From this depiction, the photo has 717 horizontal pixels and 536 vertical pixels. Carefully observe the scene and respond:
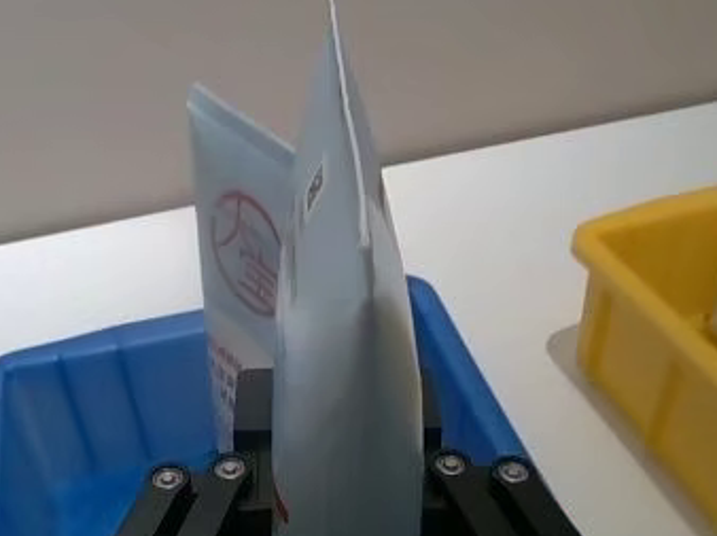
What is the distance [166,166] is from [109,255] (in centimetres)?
6.2

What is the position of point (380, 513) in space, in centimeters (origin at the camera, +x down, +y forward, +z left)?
(3.7, 12.3, -0.3)

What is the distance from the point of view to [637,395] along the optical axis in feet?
1.20

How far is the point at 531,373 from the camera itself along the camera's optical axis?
1.329 ft

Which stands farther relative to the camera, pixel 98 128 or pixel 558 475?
pixel 98 128

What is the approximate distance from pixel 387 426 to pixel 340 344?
1.5 centimetres

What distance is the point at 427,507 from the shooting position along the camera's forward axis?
14.6 centimetres

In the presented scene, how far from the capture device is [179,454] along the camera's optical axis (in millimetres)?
358

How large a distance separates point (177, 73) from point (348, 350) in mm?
383

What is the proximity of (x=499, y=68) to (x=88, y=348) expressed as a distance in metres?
0.34

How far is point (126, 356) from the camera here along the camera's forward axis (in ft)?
1.07

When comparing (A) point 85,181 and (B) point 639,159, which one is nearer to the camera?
(A) point 85,181

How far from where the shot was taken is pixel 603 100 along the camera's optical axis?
0.60 meters

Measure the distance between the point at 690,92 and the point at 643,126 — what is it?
0.162 ft

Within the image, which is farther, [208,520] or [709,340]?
[709,340]

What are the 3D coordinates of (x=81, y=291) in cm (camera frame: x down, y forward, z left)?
(1.3, 45.3, 15.4)

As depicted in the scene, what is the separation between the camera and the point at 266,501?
146mm

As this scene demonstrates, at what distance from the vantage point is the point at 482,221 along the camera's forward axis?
51.4 centimetres

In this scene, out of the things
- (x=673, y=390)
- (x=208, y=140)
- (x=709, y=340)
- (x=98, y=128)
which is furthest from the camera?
(x=98, y=128)

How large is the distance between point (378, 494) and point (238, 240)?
0.13 metres

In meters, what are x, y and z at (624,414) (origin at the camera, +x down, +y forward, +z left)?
(0.066, 0.380, -0.119)

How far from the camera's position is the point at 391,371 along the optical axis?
11.2 cm

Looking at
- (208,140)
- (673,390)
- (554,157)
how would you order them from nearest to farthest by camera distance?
(208,140) < (673,390) < (554,157)
